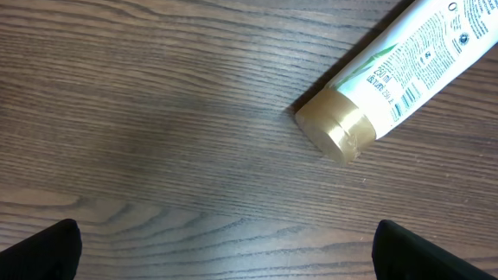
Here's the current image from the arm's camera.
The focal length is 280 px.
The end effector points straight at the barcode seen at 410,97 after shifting 4.6 inches right and 0.7 inches up.
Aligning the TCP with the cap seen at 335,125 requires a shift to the right.
